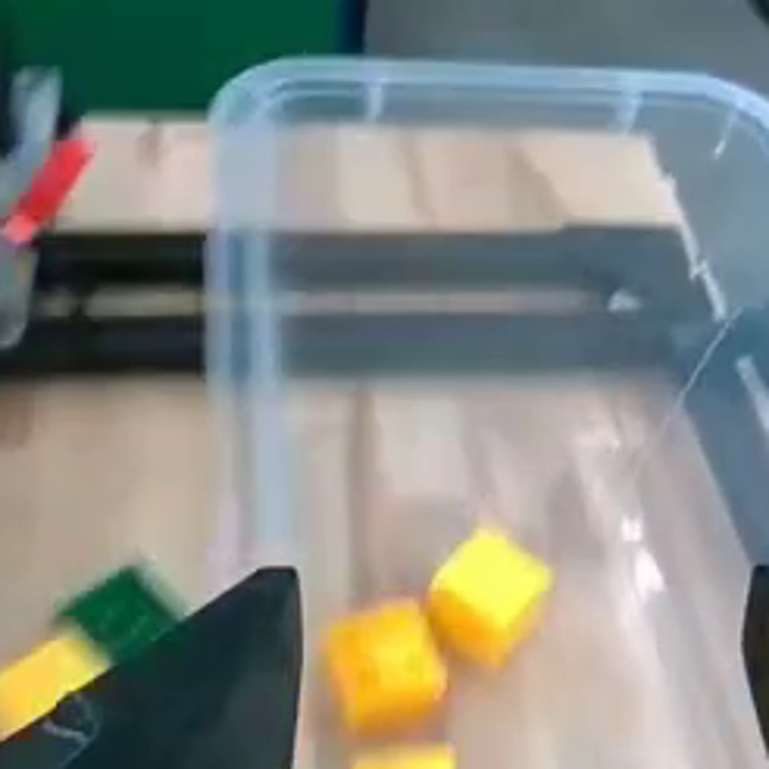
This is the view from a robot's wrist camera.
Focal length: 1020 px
Input: I'm curious how wide the plain yellow cube block at (389, 676) is.
a: 2.0 cm
b: 3.5 cm
c: 10.2 cm
d: 6.0 cm
Output: b: 3.5 cm
Input: Need depth of the plain yellow cube block at (389, 676) from the camera.
a: 8.8 cm
b: 32.3 cm
c: 62.0 cm
d: 16.8 cm
Output: b: 32.3 cm
